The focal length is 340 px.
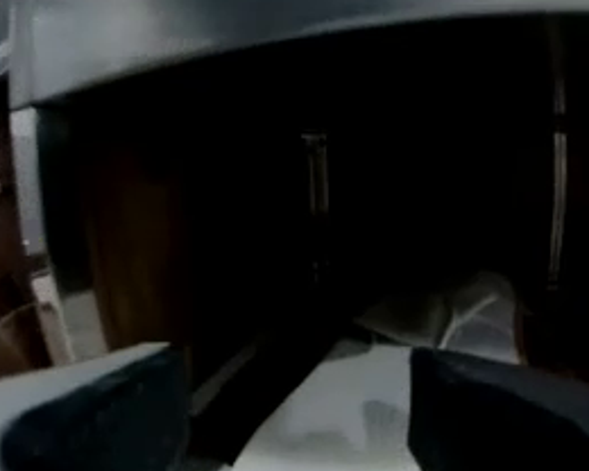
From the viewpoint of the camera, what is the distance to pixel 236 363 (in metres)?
0.316

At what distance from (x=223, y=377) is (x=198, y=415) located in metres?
0.047

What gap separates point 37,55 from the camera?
4.92 inches

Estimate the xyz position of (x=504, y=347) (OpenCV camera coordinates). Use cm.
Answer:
(17.5, 9.9, 26.3)

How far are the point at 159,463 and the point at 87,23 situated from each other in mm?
152

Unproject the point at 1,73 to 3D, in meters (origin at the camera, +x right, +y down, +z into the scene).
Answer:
(-0.191, -0.098, 0.166)

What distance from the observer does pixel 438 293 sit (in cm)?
36.0

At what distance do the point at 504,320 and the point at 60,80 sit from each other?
37.5 centimetres

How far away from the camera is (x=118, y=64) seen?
10.7cm

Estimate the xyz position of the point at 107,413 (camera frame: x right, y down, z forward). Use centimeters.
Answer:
(-3.6, 3.5, 6.0)

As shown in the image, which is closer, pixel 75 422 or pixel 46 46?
pixel 75 422

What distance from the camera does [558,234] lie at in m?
0.422

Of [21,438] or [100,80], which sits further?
[100,80]

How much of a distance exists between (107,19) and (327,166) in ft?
1.475

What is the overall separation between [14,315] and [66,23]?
195 millimetres

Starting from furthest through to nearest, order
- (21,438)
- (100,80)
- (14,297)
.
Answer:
(14,297) > (100,80) > (21,438)

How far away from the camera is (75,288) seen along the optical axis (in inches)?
6.47

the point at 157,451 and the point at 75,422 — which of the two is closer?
the point at 75,422

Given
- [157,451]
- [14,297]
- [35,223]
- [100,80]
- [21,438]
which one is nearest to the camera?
[21,438]

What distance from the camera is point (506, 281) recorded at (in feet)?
1.154

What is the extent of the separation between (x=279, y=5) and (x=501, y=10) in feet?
0.190

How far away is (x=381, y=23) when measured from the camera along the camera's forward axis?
0.074m

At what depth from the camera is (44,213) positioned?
14.6 cm
